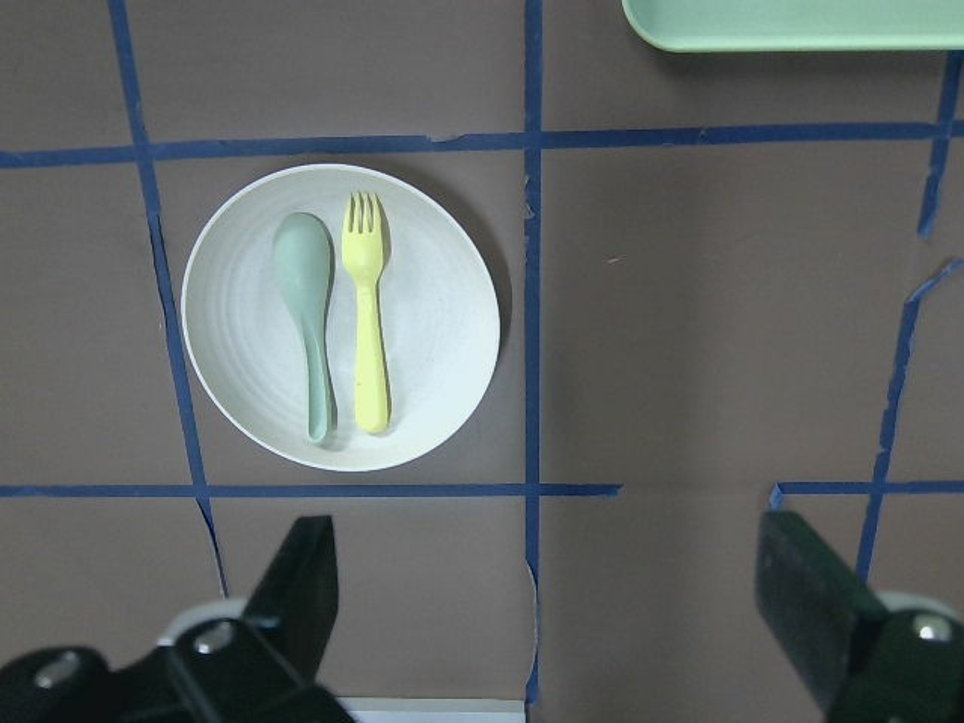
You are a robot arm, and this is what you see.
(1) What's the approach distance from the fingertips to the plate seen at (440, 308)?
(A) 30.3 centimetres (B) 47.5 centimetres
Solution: A
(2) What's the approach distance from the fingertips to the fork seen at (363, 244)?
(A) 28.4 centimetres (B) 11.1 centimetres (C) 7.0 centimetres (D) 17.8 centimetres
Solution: A
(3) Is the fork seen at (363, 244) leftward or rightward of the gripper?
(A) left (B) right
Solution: A
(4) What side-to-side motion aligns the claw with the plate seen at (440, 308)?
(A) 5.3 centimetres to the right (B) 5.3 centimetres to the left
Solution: B
